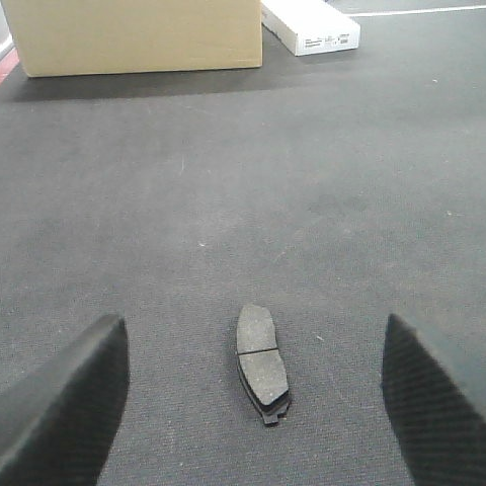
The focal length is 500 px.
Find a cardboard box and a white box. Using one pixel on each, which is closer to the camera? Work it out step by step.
Cardboard box: pixel (64, 37), depth ≈ 91.1 cm
White box: pixel (307, 25), depth ≈ 102.6 cm
Compare the depths: 91.1 < 102.6
Closer: cardboard box
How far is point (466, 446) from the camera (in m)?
0.082
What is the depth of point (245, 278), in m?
0.482
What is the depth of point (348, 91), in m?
0.859
